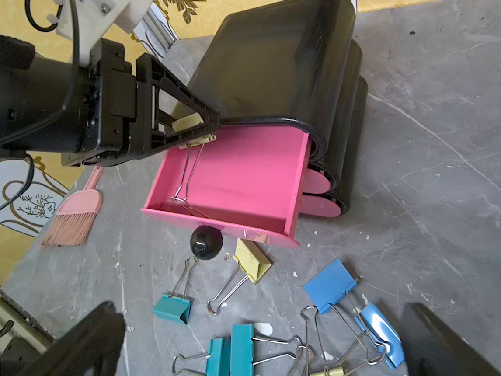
The blue clip @ (329, 285) closer than 8 inches to the fingertips? (Y/N) -> N
The pale yellow folding binder clip @ (251, 258) closer than 20 inches to the fingertips? (Y/N) -> Y
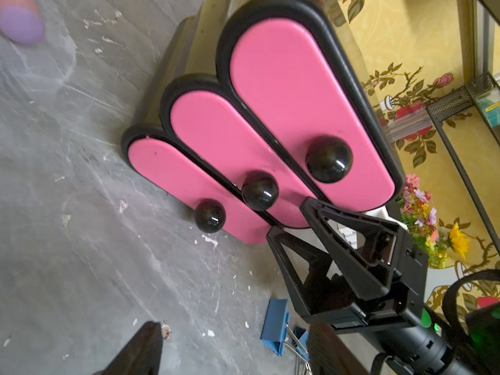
The pink brush closer than 4 inches to the fingertips? (Y/N) -> N
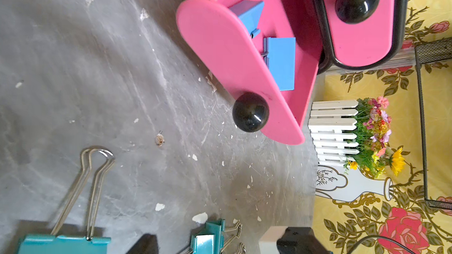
The black knob @ (358, 0) closer than 3 inches to the fingertips? (Y/N) -> N
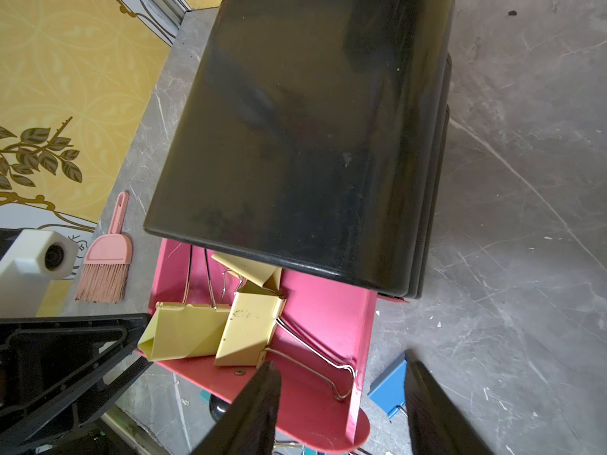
The pale yellow folding binder clip @ (184, 330) closer than 4 inches to the fingertips? (Y/N) -> N
